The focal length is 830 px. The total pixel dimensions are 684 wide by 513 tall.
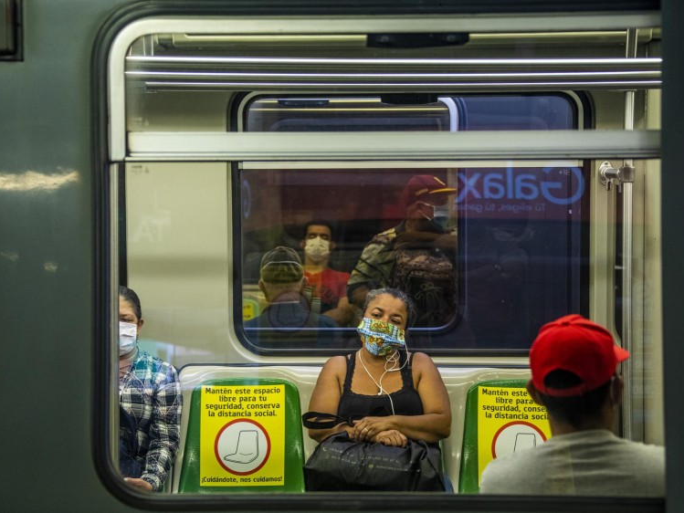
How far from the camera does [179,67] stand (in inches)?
105

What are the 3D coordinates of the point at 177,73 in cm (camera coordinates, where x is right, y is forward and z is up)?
(-53, 266, 59)

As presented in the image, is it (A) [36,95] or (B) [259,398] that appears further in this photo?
(B) [259,398]

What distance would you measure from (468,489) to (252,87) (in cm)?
207

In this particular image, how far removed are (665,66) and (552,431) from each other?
92cm

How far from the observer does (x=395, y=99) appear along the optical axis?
309cm

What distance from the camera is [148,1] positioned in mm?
2022

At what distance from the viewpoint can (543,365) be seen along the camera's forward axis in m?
2.07

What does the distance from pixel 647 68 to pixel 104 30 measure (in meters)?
1.59

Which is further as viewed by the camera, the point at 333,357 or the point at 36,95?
the point at 333,357

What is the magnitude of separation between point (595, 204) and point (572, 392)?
7.37 feet

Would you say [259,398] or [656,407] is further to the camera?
[259,398]

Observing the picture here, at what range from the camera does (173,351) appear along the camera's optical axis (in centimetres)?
409

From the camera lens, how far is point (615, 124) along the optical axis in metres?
4.00

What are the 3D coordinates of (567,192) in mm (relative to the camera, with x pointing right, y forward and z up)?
(1122, 4113, 320)

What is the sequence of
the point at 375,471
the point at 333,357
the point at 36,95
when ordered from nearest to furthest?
the point at 36,95 → the point at 375,471 → the point at 333,357

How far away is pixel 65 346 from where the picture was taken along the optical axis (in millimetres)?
1993

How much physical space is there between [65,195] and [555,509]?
1414 millimetres

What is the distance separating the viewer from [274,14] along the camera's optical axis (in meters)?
2.03

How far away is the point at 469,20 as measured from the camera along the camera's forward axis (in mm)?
2033

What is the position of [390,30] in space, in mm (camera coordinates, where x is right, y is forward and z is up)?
(119, 2036, 557)

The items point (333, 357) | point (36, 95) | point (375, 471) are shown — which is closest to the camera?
point (36, 95)

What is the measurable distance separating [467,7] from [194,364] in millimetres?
2576
